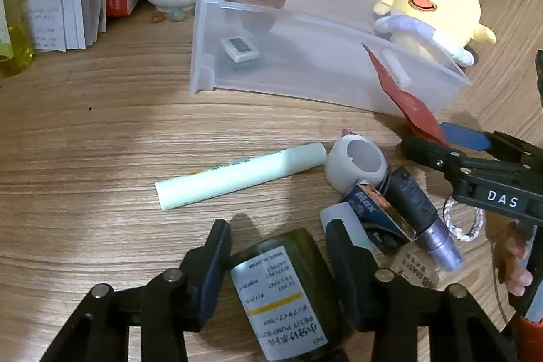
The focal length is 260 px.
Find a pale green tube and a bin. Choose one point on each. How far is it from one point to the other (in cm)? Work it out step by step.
Pale green tube: pixel (238, 172), depth ≈ 14.1 cm
Bin: pixel (321, 85), depth ≈ 20.2 cm
Difference across the image ≈ 9.0 cm
Depth difference = 20.2 − 14.1 = 6.1 cm
Total distance = √(difference across the image² + depth difference²) = √(9.0² + 6.1²) = 10.9 cm
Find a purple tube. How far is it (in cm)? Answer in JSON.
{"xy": [425, 214], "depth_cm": 14.6}
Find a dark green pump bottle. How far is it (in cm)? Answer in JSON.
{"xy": [288, 293], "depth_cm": 9.0}
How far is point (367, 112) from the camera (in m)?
0.232
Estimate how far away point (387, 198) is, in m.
0.155
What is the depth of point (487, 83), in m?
0.308
